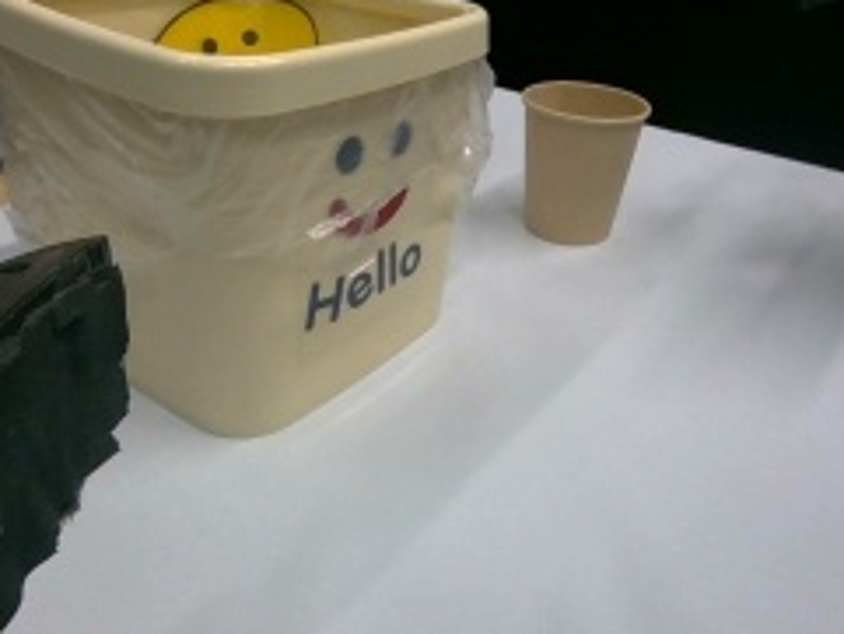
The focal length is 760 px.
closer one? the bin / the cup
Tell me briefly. Should be the bin.
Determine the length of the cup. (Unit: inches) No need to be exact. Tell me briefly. Around 4 inches long.
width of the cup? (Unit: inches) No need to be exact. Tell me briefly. About 2 inches, judging by the image.
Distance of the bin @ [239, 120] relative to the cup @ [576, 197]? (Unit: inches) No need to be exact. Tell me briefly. Just about 10 inches.
